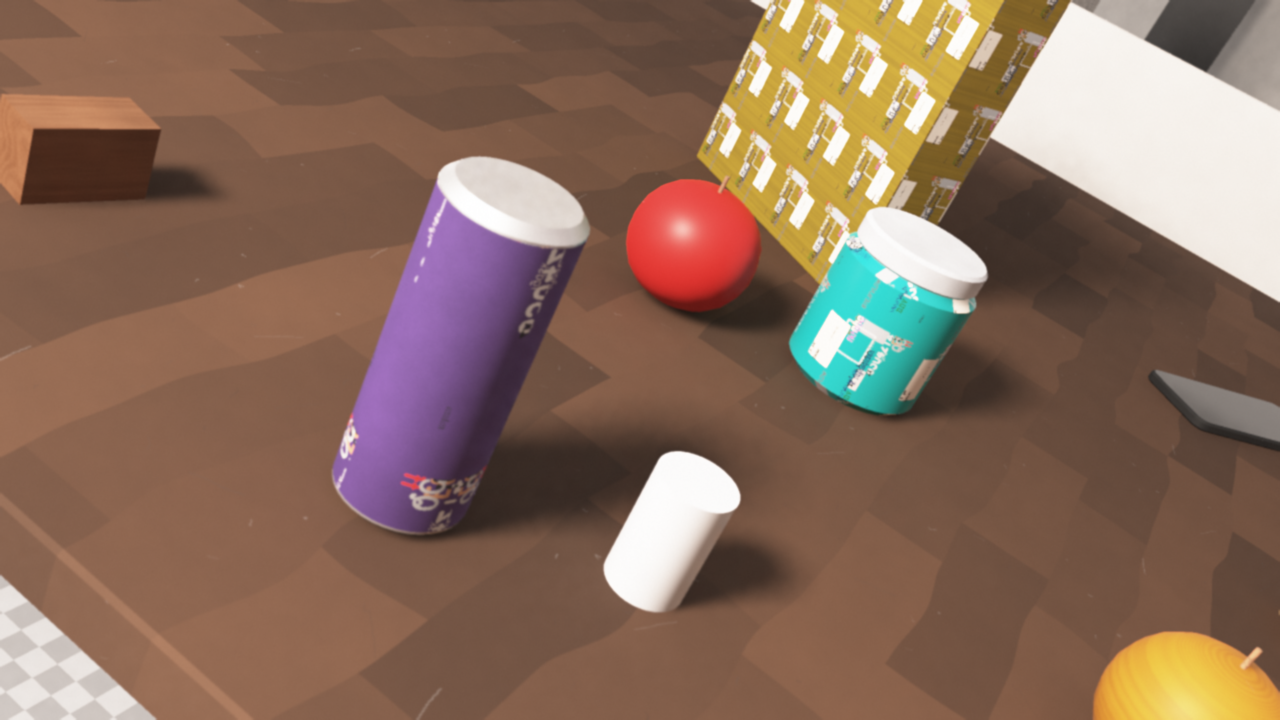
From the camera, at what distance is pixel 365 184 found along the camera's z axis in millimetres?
657

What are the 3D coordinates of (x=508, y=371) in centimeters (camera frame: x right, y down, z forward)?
(-4.5, 0.4, 40.1)

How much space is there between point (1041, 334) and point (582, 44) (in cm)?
47.7

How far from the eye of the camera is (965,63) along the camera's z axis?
72.3cm

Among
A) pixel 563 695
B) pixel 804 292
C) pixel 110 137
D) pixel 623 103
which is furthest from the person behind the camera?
pixel 623 103

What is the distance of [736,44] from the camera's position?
1.328 m

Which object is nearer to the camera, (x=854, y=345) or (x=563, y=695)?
(x=563, y=695)

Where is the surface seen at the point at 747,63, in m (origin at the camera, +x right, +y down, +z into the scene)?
(0.081, -0.225, 0.892)

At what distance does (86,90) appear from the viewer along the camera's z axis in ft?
2.015

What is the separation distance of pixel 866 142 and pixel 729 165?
0.142 meters

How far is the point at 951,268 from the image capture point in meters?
0.636

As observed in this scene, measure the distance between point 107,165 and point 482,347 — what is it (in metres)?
0.244

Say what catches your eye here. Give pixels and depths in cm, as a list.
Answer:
- jar (887, 312): 64.0 cm
- cylinder (671, 531): 43.6 cm

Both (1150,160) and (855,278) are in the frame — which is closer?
(855,278)

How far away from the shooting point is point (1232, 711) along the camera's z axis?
0.446m

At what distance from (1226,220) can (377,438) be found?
1261 mm

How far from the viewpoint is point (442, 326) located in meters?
0.386

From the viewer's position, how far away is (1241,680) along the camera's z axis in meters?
0.456
